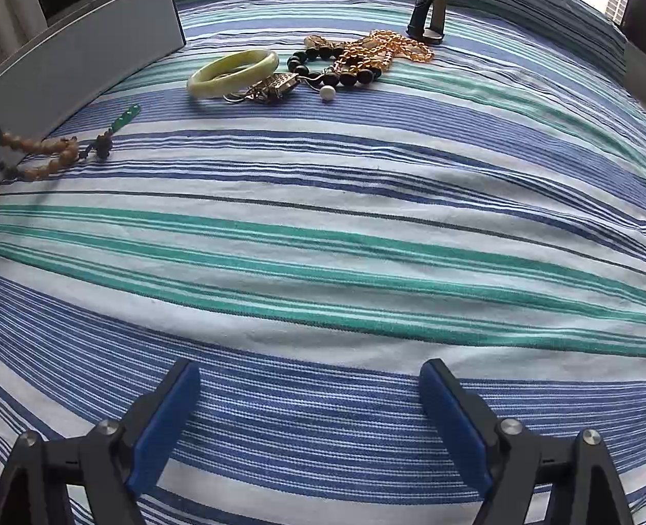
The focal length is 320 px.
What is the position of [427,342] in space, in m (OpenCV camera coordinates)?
(0.042, 0.032, 0.119)

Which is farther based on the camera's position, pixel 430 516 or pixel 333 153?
pixel 333 153

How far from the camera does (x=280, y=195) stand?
0.158 metres

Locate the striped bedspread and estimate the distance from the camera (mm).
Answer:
(338, 252), 141 mm

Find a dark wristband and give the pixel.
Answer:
(428, 19)

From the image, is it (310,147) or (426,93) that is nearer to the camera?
(310,147)

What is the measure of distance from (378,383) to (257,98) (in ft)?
0.670

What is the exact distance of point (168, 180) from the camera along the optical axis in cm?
16.7

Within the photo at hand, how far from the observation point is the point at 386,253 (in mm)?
140

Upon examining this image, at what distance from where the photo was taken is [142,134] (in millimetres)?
196

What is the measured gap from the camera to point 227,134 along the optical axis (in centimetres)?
18.6

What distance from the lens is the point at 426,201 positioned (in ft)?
0.514

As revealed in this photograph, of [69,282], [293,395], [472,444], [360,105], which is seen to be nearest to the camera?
[472,444]

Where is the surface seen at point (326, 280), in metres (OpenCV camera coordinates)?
(0.002, 0.008, 0.133)

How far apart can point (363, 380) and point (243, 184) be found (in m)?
0.116

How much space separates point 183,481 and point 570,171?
29.8 centimetres

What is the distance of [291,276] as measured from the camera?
13.4cm

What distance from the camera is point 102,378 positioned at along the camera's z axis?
0.108m

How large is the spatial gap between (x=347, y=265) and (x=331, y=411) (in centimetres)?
6.2
